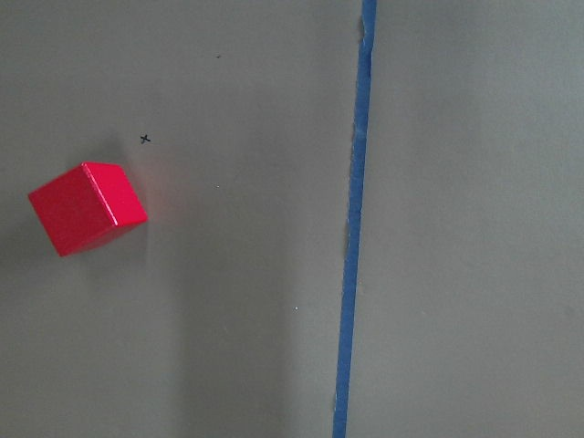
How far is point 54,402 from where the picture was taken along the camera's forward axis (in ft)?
1.156

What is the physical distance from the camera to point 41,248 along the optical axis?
1.125 ft

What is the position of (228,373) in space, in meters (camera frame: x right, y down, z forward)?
(-0.051, 0.123, 0.334)

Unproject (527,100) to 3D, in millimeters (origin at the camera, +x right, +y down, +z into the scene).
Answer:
(164, -81, 294)

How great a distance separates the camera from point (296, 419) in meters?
0.330

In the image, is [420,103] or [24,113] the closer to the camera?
[420,103]

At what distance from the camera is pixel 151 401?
1.124 ft

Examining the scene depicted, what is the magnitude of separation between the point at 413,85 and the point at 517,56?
0.238ft

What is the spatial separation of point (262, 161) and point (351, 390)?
0.614ft

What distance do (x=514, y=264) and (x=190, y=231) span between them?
0.241 meters

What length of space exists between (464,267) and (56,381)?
34.1cm

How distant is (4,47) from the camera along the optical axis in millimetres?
332

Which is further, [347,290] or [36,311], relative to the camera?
[36,311]

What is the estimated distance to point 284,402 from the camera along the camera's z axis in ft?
1.084

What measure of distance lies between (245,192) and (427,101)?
14.8 centimetres

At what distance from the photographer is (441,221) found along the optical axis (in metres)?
0.307

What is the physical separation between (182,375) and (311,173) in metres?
0.191

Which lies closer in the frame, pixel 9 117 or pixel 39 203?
pixel 39 203

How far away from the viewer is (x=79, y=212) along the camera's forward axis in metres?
0.284

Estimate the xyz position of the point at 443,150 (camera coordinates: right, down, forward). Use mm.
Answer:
(107, -48, 302)

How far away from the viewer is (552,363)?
30.6cm
